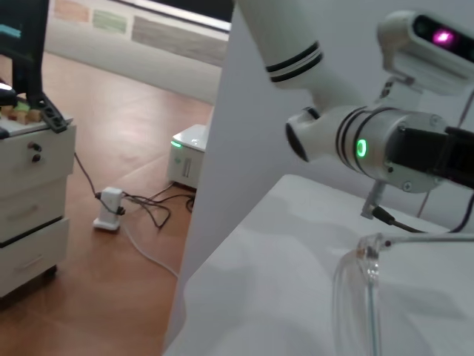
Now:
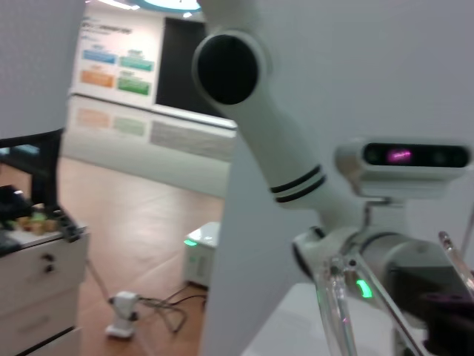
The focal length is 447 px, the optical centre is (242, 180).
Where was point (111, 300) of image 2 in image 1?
[98, 195]
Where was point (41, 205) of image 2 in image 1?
[24, 95]
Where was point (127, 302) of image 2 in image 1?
[113, 197]
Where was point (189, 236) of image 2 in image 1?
[174, 137]
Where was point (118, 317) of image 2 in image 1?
[106, 210]
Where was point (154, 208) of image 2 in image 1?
[138, 109]
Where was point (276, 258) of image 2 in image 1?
[266, 154]
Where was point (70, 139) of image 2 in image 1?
[49, 31]
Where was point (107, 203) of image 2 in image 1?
[90, 101]
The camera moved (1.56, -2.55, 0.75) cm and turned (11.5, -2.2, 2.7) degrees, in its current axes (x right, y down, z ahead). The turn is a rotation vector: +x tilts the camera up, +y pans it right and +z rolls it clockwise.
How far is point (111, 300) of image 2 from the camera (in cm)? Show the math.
Same point in image 1: (98, 195)
Lens distortion: small
Corrected for the turn = (98, 195) rotated by (-11.5, 2.2, -2.7) degrees = (116, 293)
Disparity in y = 293 − 300 = -7 px, too small to triangulate
Depth by eye ≈ 171.1 cm
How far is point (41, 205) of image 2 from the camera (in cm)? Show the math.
Same point in image 1: (24, 95)
Lens distortion: small
Corrected for the turn = (24, 95) rotated by (-11.5, 2.2, -2.7) degrees = (46, 196)
Disparity in y = 196 − 205 = -9 px, too small to triangulate
Depth by eye ≈ 133.5 cm
